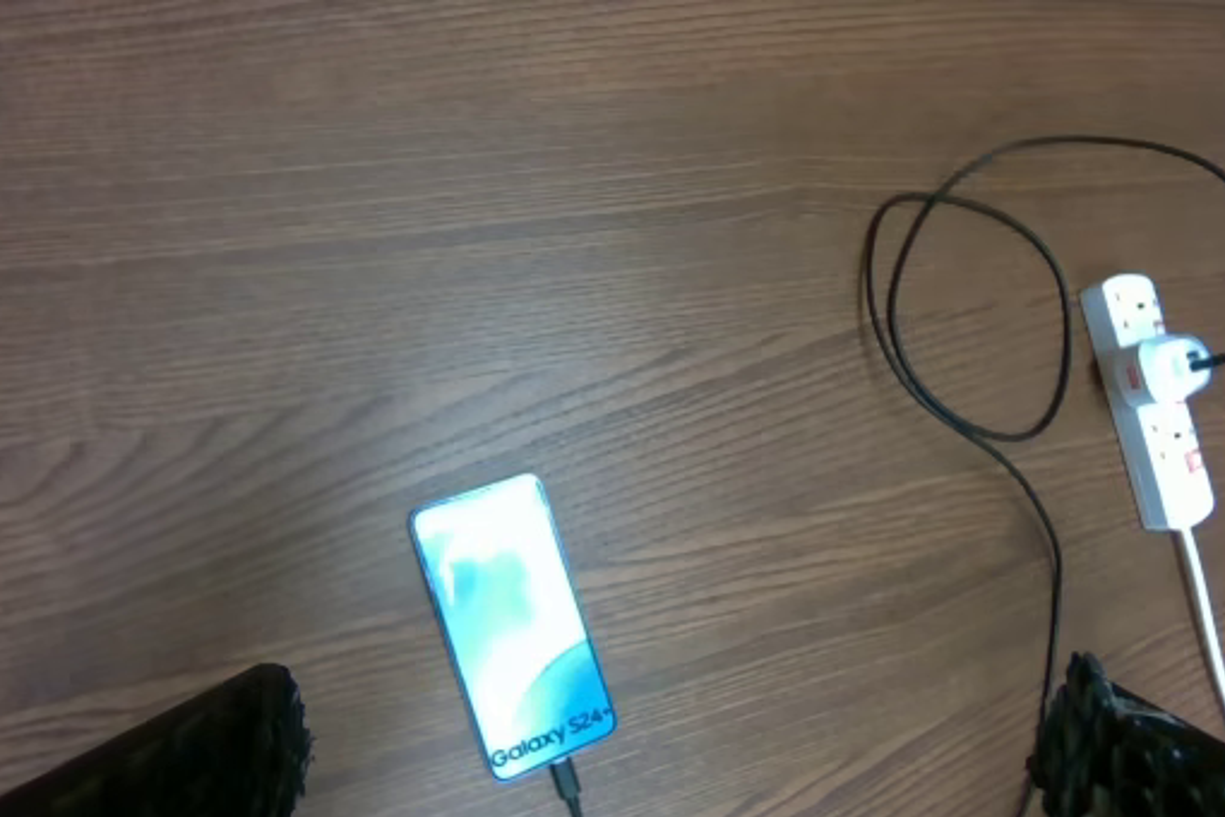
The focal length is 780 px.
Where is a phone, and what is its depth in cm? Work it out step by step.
Location: (483, 532)
Opposite edges: (471, 493), (556, 759)
Size in the image = sqrt((556 - 471)^2 + (759 - 493)^2) = 279 px
Physical size ≈ 15.7 cm
Distance from the camera = focal length * physical size / size in the image = 780 * 15.7 / 279 = 43.9 cm
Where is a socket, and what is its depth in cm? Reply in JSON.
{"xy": [1156, 431], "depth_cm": 61.7}
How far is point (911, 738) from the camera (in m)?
0.531
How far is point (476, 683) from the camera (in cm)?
43.0
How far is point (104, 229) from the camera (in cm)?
40.2
